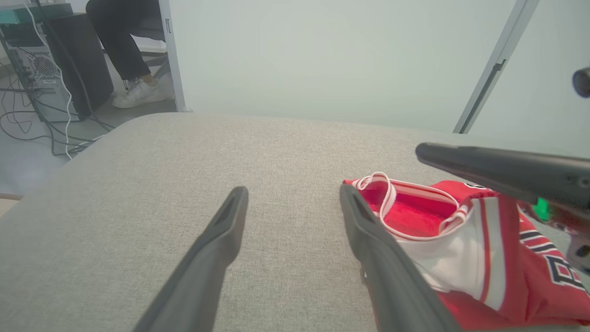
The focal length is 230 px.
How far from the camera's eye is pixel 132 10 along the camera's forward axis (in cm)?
130.9

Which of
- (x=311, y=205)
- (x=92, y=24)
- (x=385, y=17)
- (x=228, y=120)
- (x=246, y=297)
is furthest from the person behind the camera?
(x=92, y=24)

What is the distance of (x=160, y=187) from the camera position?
0.908ft

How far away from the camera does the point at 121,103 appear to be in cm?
146.7

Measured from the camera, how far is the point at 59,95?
0.998 metres

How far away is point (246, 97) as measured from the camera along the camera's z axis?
778 millimetres

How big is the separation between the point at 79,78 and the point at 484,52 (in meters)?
1.620

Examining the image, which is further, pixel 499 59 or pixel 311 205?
pixel 499 59

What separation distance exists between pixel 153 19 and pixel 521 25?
1646 millimetres

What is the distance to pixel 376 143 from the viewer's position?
417 millimetres

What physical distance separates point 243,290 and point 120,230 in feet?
0.459

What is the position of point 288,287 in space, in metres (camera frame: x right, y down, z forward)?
(-0.006, 0.105, 0.195)

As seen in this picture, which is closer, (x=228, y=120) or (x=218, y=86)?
(x=228, y=120)

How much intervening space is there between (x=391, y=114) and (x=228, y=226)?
2.733 ft

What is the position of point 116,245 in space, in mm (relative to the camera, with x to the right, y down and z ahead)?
(-168, 75, 211)

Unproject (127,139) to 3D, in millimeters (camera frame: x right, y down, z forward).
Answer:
(-264, -41, 365)

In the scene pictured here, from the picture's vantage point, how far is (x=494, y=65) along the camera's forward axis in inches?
28.15

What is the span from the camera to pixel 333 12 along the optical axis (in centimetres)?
65.1

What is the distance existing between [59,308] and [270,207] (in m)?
0.193

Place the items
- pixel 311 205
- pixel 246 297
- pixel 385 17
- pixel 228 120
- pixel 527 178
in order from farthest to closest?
pixel 385 17
pixel 228 120
pixel 311 205
pixel 246 297
pixel 527 178

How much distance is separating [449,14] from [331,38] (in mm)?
343

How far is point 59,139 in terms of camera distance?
3.481ft
